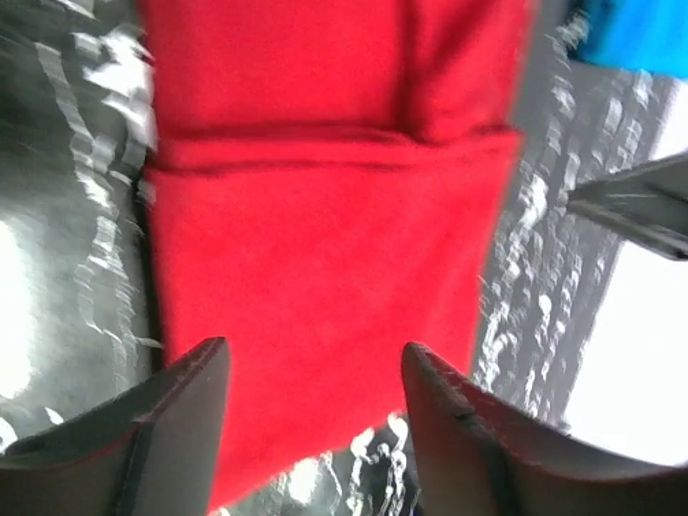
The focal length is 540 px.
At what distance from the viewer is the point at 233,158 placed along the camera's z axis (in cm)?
21.5

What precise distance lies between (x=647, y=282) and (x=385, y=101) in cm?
57.2

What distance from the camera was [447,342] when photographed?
0.378 m

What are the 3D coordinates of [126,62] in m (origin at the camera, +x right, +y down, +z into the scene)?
(-0.077, -0.069, 0.189)

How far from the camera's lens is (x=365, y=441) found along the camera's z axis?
0.394 metres

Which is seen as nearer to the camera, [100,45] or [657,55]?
[100,45]

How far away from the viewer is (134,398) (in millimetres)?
96

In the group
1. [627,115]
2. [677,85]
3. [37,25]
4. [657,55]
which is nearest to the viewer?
[37,25]

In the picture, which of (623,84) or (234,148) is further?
(623,84)

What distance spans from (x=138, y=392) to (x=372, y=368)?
0.235 m

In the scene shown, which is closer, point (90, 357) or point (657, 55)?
point (90, 357)

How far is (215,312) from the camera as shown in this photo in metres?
0.227

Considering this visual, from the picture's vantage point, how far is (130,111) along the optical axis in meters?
0.195

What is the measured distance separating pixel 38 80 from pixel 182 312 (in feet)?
0.321

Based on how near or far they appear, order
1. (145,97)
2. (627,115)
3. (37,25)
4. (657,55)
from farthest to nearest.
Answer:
(627,115) > (657,55) > (145,97) > (37,25)

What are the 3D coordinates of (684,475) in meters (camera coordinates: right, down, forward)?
(0.026, 0.017, 0.041)

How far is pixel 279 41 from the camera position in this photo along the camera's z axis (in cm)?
22.4

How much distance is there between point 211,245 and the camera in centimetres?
21.5

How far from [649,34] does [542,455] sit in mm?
484

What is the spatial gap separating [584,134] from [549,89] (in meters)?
0.091

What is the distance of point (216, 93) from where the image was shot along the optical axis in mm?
210

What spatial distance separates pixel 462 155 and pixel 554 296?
0.312 m

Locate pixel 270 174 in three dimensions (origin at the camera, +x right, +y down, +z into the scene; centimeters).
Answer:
(-3.2, -3.5, 22.9)
